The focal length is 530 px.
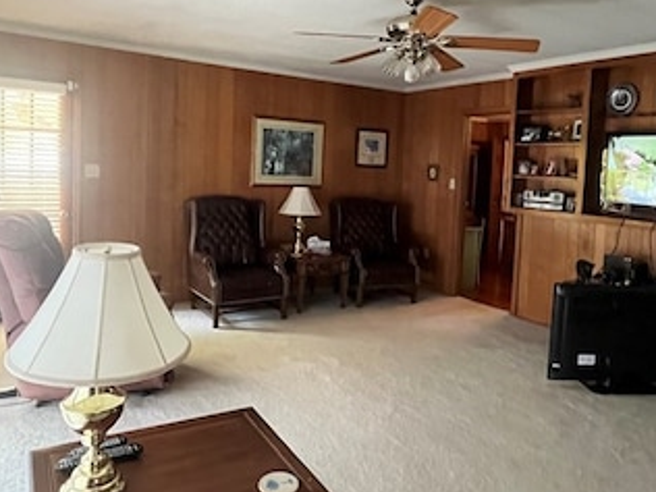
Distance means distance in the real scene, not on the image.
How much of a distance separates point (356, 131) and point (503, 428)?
403cm

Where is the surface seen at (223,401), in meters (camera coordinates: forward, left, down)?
(3.32, 0.62, 0.91)

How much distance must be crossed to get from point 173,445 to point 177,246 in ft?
12.5

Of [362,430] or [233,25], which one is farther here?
[233,25]

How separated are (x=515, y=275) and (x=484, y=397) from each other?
83.9 inches

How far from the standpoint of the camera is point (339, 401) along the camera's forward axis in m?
3.36

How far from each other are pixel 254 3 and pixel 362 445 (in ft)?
8.96

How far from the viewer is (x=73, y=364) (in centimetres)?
125

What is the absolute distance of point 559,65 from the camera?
456 centimetres

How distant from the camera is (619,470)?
107 inches

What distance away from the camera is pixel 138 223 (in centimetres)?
516

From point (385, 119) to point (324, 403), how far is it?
13.5ft

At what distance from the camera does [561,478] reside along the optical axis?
2638 mm

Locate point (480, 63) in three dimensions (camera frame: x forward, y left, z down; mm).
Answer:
(4840, -1447, -1742)

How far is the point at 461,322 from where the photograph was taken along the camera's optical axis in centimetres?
508

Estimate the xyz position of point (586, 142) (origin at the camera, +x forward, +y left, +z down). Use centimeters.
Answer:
(444, -223, -91)

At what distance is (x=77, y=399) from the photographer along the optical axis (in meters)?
1.41

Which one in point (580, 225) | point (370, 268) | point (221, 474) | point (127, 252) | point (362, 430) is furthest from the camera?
point (370, 268)

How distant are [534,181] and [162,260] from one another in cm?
374

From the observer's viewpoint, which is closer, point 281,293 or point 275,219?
point 281,293

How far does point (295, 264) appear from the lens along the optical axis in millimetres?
5278

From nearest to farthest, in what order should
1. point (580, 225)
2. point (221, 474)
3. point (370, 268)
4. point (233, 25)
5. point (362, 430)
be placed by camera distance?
point (221, 474) → point (362, 430) → point (233, 25) → point (580, 225) → point (370, 268)

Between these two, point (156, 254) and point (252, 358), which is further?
point (156, 254)
